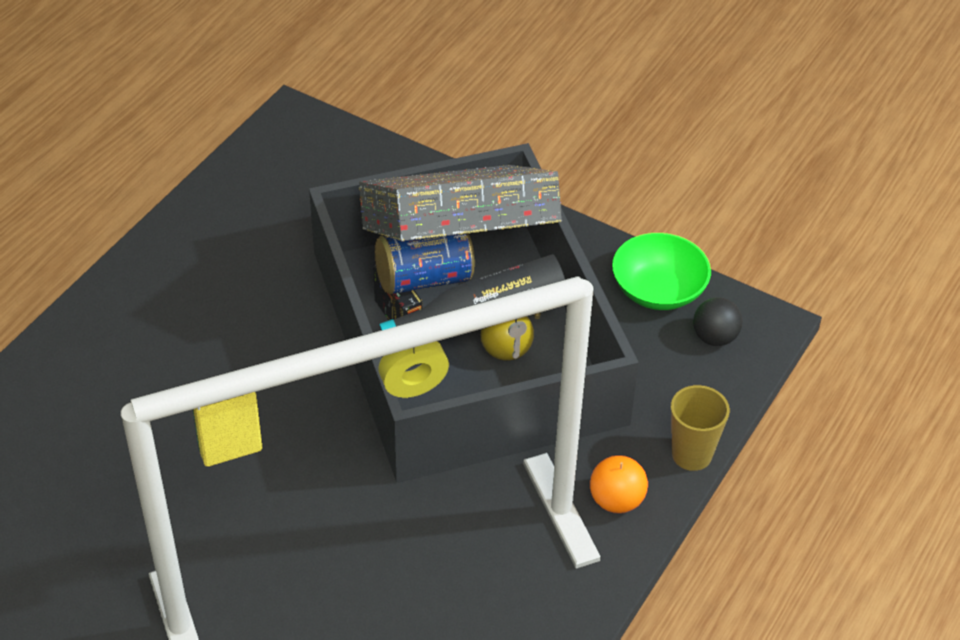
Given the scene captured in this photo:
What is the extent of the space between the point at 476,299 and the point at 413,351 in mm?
390

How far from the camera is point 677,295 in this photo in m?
2.271

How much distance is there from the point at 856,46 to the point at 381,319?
213.7 cm

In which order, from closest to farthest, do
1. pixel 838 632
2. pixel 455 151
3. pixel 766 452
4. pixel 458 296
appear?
pixel 458 296 → pixel 838 632 → pixel 766 452 → pixel 455 151

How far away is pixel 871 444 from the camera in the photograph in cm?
323.4

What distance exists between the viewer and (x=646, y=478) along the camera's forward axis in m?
2.024

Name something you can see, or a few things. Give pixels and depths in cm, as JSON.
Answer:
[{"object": "bowl", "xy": [661, 270], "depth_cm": 230.0}]

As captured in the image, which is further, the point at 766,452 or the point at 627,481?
the point at 766,452

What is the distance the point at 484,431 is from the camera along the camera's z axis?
80.48 inches

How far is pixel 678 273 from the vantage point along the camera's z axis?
229.5 cm

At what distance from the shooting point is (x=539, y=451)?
2101mm

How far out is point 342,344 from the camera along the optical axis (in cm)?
167.8

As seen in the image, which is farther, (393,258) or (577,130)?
(577,130)

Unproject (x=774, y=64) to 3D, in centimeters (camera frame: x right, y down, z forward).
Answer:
(67.7, -58.7, 396.4)

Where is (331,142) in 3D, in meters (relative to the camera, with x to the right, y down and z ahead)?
(-0.212, -0.253, 2.463)

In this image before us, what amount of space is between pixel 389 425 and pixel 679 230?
169.4cm

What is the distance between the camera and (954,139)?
380.4cm

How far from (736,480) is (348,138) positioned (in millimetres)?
1113
